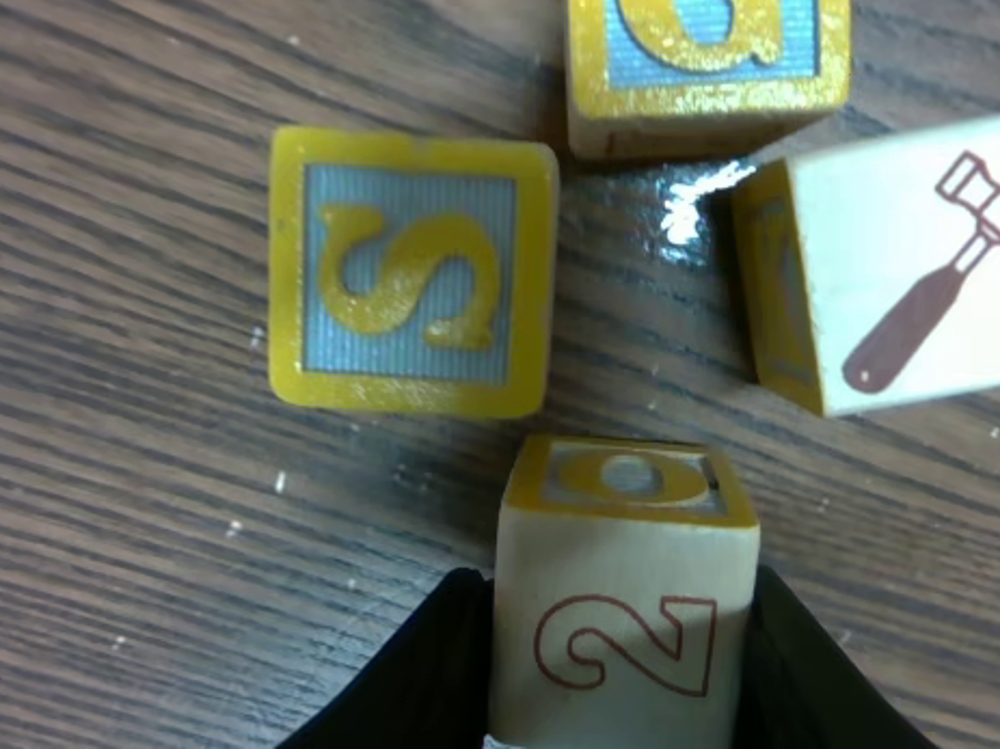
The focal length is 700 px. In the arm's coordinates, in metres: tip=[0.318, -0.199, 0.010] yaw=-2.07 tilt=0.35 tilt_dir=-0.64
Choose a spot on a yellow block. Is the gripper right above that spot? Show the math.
Yellow block: pixel (625, 566)
Where the gripper would land: (584, 610)
Gap right in the picture ≈ 0.004 m
Gap up in the picture ≈ 0.011 m
Picture right, in the arm's axes = (cos(yaw), sin(yaw)) = (cos(-2.07), sin(-2.07)) = (-0.479, -0.878)
Picture up, in the arm's axes = (-sin(yaw), cos(yaw)) = (0.878, -0.479)
Move = gap right * picture right + gap up * picture up = 0.004 * (-0.479, -0.878) + 0.011 * (0.878, -0.479) = (0.008, -0.009) m
New position = tip + move = (0.318, -0.199) + (0.008, -0.009) = (0.326, -0.208) m
Length of the move = sqrt(0.008^2 + (-0.009)^2) = 0.012 m
Lined up (within 0.02 m)? 0.012 < 0.02, so yes
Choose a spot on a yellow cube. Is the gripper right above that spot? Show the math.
Yellow cube: pixel (413, 219)
Where the gripper would land: (584, 610)
Gap right in the picture ≈ -0.019 m
Gap up in the picture ≈ 0.050 m
Picture right, in the arm's axes = (cos(yaw), sin(yaw)) = (cos(-2.07), sin(-2.07)) = (-0.479, -0.878)
Picture up, in the arm's axes = (-sin(yaw), cos(yaw)) = (0.878, -0.479)
Move = gap right * picture right + gap up * picture up = -0.019 * (-0.479, -0.878) + 0.050 * (0.878, -0.479) = (0.053, -0.007) m
New position = tip + move = (0.318, -0.199) + (0.053, -0.007) = (0.371, -0.206) m
Length of the move = sqrt(0.053^2 + (-0.007)^2) = 0.053 m
Lined up (within 0.02 m)? 0.053 >= 0.02, so no
